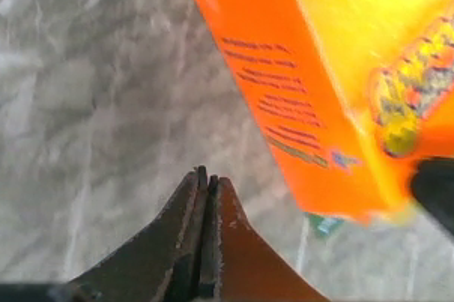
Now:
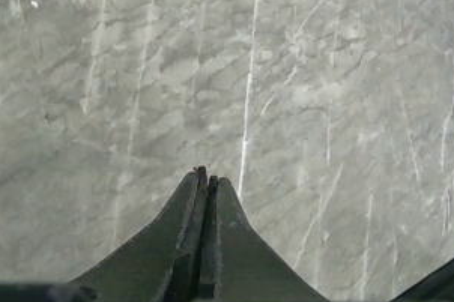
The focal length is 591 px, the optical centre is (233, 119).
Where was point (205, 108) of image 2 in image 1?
hidden
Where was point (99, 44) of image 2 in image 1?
[82, 216]
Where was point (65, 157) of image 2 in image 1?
out of view
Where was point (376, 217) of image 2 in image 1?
out of view
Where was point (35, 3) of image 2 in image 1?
out of view
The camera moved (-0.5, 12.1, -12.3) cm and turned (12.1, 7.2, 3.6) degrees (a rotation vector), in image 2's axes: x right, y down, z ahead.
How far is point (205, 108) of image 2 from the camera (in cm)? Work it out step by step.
Match in image 1: hidden, so can't triangulate
Depth: about 35.2 cm
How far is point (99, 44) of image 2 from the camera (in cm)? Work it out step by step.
Match in image 1: (82, 216)
Lens distortion: small
With the camera's turn undone = (82, 216) rotated by (-12.1, -7.2, -3.6) degrees = (-2, 371)
Parallax in y = 371 - 44 = 327 px
Pixels from centre = 371 - 119 = 252 px
Depth = (focal length * move down - pixels from centre * move ahead) / parallax = (591 * 12.1 - 252 * (-12.3)) / 327 = (7151.1 - (-3099.6)) / 327 = 10250.7 / 327 = 31.3 cm
